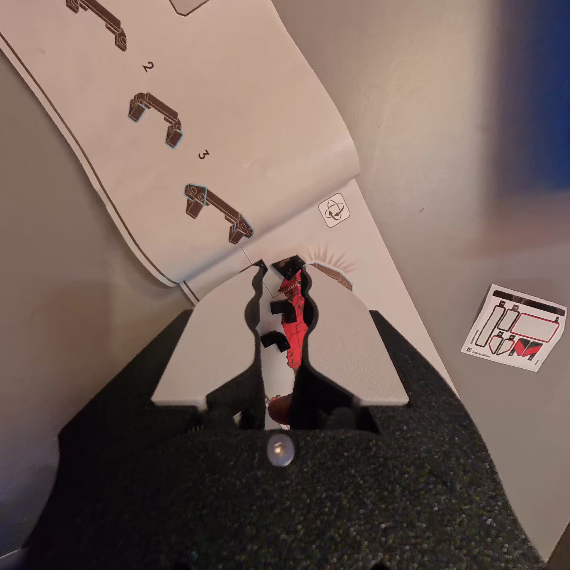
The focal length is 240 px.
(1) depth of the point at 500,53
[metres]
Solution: approx. 0.138 m
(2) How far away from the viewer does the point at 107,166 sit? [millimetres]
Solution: approx. 126 mm
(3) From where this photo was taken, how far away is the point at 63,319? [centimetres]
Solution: approx. 15.2 cm
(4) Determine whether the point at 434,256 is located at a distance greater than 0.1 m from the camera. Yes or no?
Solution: yes
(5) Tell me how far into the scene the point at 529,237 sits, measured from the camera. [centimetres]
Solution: approx. 16.2 cm
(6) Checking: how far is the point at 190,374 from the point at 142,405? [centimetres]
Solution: approx. 1.3 cm
